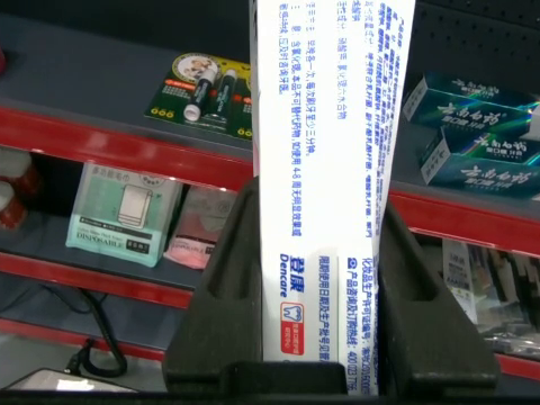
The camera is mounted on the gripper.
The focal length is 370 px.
Question: Find the real distance, not the image one, between point (190, 81) and point (237, 25).
A) 0.071 m B) 0.141 m
Answer: B)

Question: What distance is there between point (512, 63) and point (36, 297)?
A) 1.186 m B) 0.628 m
Answer: A)

Question: Between point (114, 266) and point (531, 246), what's the distance?
A) 0.664 m B) 2.829 m C) 0.322 m D) 1.371 m
Answer: A)

Question: Is it more than 1 m from the camera to point (512, 63)?
A) No B) Yes
Answer: A)

Question: Which lies at the greater depth: point (237, 25) or point (531, 246)?
A) point (531, 246) B) point (237, 25)
Answer: B)

